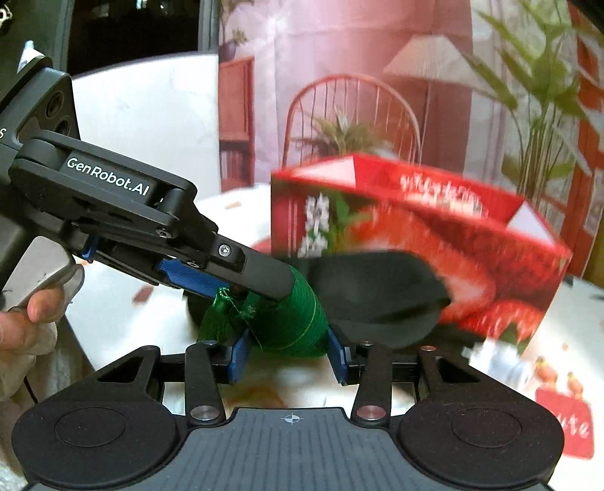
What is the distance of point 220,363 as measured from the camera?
3.54 inches

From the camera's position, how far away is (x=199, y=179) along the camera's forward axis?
1.215m

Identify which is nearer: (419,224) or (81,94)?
(419,224)

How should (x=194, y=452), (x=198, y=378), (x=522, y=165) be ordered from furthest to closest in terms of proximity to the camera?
(x=522, y=165) → (x=198, y=378) → (x=194, y=452)

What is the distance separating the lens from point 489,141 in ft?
1.597

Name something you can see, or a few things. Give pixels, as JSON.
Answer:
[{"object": "pouch", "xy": [298, 325]}]

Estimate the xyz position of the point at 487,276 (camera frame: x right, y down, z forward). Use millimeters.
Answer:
(169, 11, 202)

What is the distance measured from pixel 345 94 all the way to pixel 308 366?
2.278ft

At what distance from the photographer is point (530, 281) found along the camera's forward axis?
0.582ft

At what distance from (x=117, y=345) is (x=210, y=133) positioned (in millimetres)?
1140

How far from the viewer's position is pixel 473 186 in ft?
1.178

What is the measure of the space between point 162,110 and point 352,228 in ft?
3.808

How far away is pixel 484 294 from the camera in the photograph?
0.209 m

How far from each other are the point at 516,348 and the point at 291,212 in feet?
0.910

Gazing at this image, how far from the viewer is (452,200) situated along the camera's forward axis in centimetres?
38.7

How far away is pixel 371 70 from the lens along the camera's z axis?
1.891 ft

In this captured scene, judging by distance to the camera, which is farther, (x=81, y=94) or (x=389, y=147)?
(x=81, y=94)

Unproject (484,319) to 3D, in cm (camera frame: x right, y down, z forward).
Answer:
(18.0, 5.2, 21.6)
